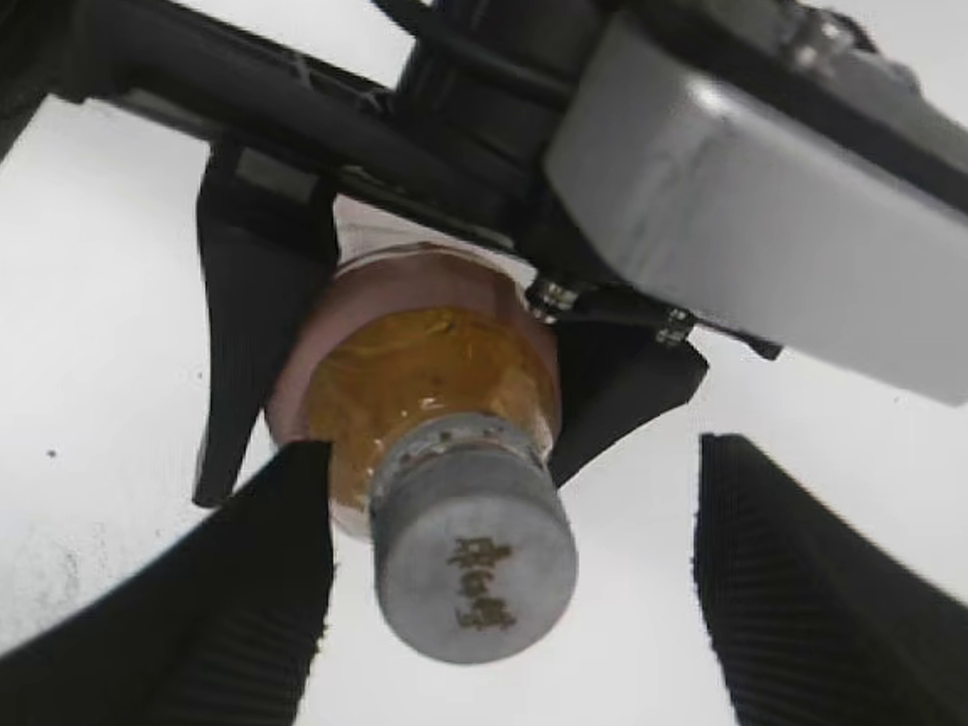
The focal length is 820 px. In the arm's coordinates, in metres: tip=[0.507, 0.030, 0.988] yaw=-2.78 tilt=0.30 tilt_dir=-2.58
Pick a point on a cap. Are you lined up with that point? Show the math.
Cap: at (477, 566)
Spot straight below the gripper: (521, 503)
Offset right in the image: about -0.008 m
Offset up in the image: about -0.007 m
Image right, in the arm's axes = (cos(yaw), sin(yaw)) = (cos(-2.78), sin(-2.78)) = (-0.935, -0.354)
Image up, in the arm's axes = (-sin(yaw), cos(yaw)) = (0.354, -0.935)
Move = offset right * image right + offset up * image up = -0.008 * (-0.935, -0.354) + (-0.007) * (0.354, -0.935) = (0.005, 0.009) m
New position = tip + move = (0.507, 0.030) + (0.005, 0.009) = (0.512, 0.039) m
Distance to move = sqrt(0.005^2 + 0.009^2) = 0.010 m
Lined up (within 0.02 m)? 0.010 < 0.02, so yes
